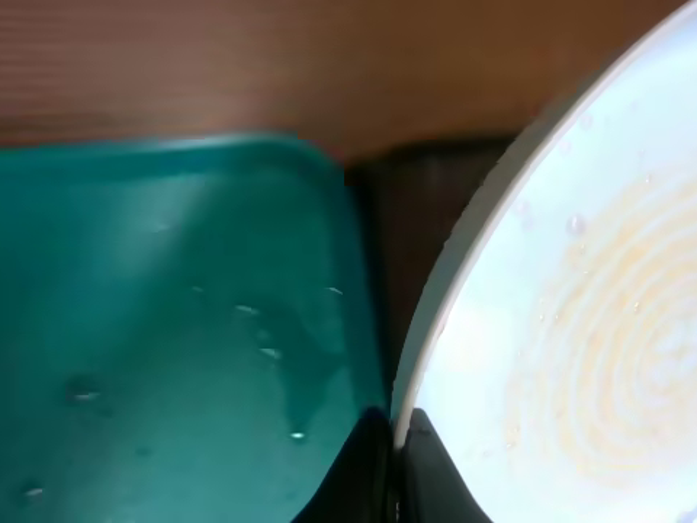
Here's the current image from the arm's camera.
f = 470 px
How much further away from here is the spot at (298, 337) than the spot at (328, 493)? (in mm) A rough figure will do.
roughly 198 millimeters
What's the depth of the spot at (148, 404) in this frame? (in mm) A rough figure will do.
roughly 232 millimeters
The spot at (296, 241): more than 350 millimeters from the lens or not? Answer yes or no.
no
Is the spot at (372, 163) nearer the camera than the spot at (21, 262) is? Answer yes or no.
no
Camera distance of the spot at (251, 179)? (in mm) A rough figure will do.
roughly 241 millimeters
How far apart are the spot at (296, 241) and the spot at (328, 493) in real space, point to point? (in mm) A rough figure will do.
roughly 198 millimeters
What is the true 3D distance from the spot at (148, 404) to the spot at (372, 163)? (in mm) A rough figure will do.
roughly 169 millimeters
